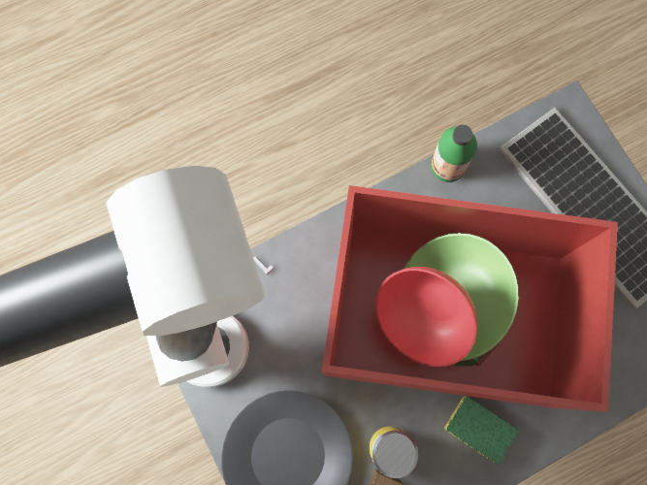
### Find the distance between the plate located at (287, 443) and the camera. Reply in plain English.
That's 41.7 inches.

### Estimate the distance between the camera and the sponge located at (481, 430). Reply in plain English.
I'd estimate 40.5 inches.

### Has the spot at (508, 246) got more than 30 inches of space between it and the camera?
yes

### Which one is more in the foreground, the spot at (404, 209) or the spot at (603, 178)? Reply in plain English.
It's the spot at (404, 209).

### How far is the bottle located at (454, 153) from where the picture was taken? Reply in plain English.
Roughly 41.0 inches from the viewpoint.

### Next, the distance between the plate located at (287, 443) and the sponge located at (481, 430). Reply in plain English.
I'd say 12.2 inches.

